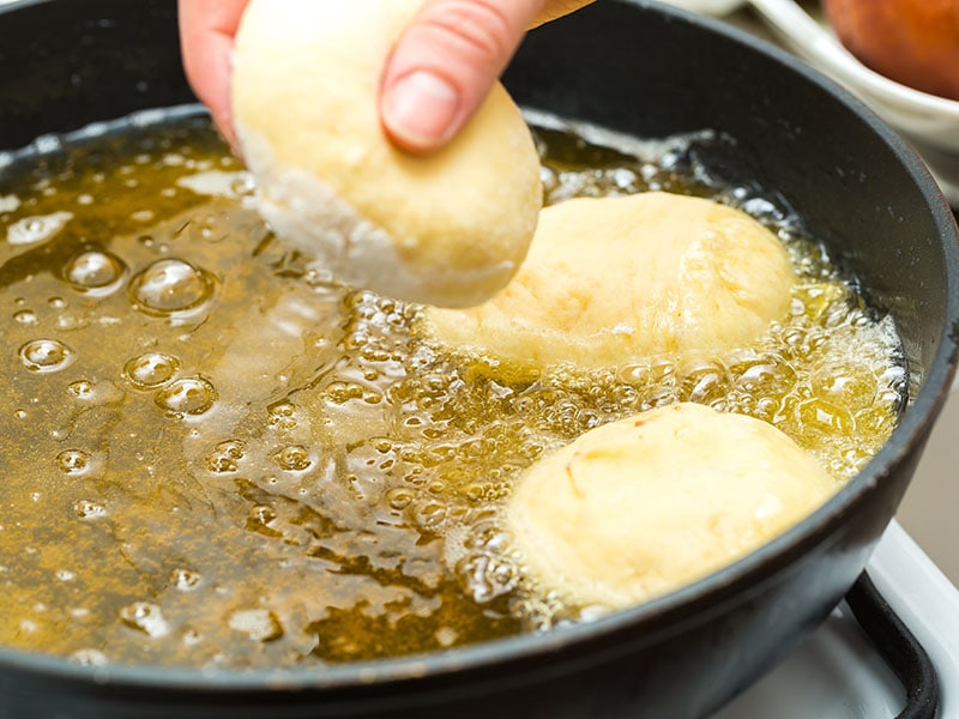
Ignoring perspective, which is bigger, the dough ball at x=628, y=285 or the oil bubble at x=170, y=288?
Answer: Size-wise, of the dough ball at x=628, y=285 and the oil bubble at x=170, y=288, the bigger one is the dough ball.
